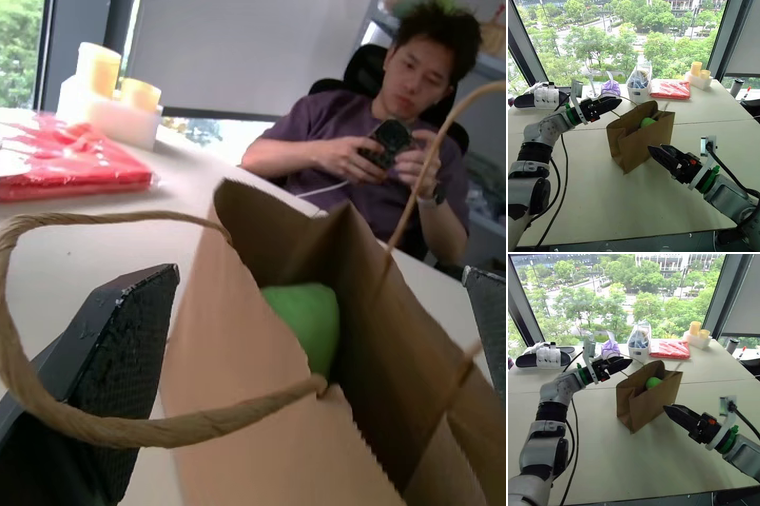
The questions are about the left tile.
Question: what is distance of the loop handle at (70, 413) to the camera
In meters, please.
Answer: From where the picture was taken, the loop handle at (70, 413) is about 0.057 meters away.

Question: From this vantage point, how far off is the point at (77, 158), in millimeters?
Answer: Looking through the camera, the point at (77, 158) is about 517 millimeters away.

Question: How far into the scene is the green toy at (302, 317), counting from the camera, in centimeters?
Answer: In camera coordinates, the green toy at (302, 317) has a depth of 25.4 centimeters.

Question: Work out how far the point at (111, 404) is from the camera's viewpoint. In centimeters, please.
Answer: The camera is separated from the point at (111, 404) by 6.8 centimeters.

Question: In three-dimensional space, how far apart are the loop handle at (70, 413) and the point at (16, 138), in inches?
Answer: As the crow flies, the loop handle at (70, 413) to the point at (16, 138) is 21.1 inches.

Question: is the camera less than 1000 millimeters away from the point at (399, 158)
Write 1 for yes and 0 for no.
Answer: 1

